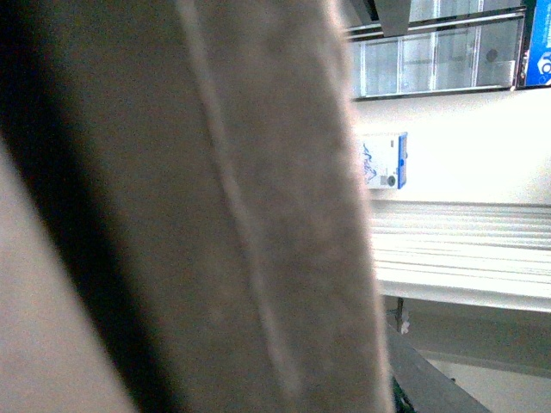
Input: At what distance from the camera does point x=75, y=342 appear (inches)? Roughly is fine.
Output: 2 inches
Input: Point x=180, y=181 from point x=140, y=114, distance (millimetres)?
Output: 11 millimetres
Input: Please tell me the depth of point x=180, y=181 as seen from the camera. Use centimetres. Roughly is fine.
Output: 5 centimetres
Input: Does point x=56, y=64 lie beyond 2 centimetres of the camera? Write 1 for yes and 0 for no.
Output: 1
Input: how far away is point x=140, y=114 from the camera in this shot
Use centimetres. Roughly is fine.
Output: 5 centimetres
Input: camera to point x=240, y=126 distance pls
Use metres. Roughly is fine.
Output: 0.05 metres
